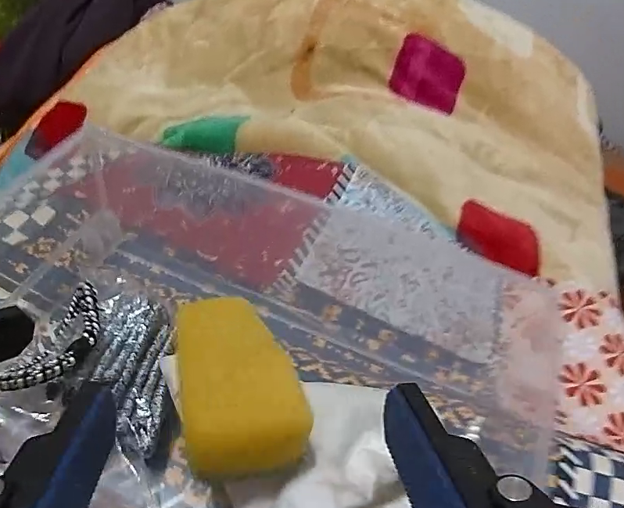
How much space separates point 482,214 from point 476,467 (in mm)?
389

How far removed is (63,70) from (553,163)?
0.688 m

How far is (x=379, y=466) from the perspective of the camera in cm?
15.9

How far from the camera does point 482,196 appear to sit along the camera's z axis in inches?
18.17

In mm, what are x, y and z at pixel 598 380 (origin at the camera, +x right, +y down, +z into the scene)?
(222, 91, 313)

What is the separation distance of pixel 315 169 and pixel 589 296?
0.264 meters

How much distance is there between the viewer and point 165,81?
580mm

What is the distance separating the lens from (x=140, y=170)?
24.3 centimetres

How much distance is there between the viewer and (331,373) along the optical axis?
23.9 centimetres

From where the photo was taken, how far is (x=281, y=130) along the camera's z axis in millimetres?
440

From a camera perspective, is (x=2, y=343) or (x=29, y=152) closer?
(x=2, y=343)

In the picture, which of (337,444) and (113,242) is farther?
(113,242)

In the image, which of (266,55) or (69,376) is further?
(266,55)

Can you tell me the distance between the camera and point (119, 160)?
241 millimetres

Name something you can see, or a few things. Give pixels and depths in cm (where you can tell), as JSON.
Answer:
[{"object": "cream blanket", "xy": [416, 106], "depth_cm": 52.3}, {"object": "clear plastic box", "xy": [536, 348]}, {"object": "yellow sponge", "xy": [240, 388], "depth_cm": 13.8}, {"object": "white crumpled cloth", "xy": [339, 480], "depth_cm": 14.9}]

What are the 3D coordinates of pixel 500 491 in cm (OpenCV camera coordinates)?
(3.6, 4.2, 7.6)

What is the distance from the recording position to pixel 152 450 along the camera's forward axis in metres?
0.176
